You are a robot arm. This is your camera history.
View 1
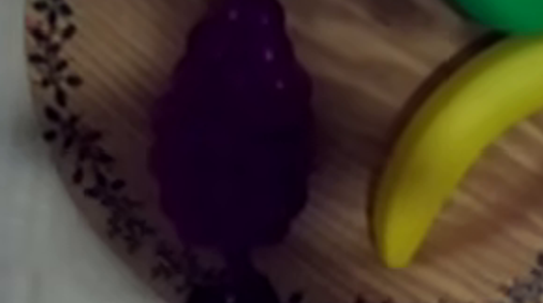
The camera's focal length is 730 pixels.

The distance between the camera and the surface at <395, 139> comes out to 310 mm.
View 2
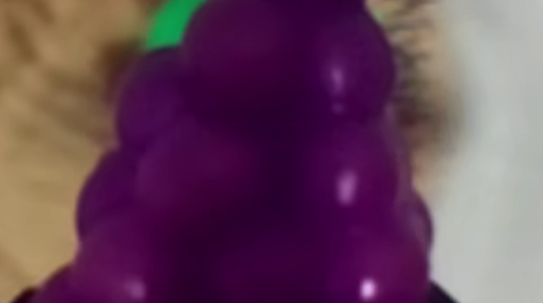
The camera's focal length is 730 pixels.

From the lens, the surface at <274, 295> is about 93 mm away.
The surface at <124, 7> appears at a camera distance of 330 mm.
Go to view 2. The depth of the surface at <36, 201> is 347 mm.
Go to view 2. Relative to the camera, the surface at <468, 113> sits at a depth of 316 mm.
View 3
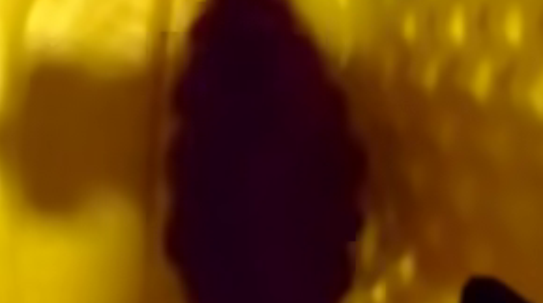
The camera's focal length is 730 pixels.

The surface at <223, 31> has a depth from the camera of 210 mm.
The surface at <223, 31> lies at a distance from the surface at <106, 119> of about 43 mm.
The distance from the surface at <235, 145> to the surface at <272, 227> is 28 mm.
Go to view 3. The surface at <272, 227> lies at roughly 222 mm from the camera.
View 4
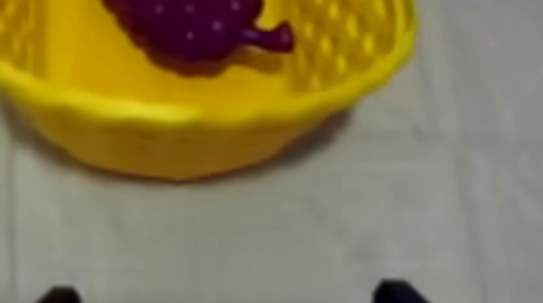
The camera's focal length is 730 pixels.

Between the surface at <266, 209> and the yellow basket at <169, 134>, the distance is 113 mm.
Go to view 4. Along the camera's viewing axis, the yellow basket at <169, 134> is 258 mm out.
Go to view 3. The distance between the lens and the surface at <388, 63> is 221 mm.
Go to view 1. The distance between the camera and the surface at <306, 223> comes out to 318 mm.
